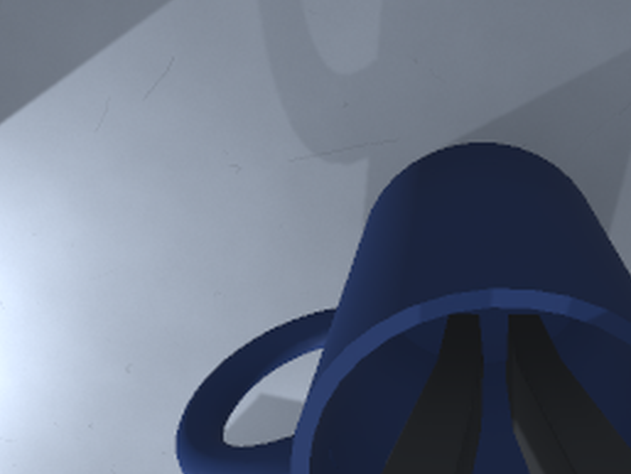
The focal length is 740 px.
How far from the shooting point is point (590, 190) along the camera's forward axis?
0.197 metres

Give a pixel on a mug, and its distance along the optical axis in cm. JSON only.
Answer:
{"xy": [425, 268], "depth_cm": 12.1}

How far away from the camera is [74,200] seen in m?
0.224

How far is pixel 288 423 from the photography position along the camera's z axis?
238 mm

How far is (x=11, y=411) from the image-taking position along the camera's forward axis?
254 mm

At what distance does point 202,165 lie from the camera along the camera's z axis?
21.4 cm

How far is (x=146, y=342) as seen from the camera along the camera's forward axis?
23.7cm

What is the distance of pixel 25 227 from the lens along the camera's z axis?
0.755 ft

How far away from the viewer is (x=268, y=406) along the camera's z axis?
23.7 centimetres
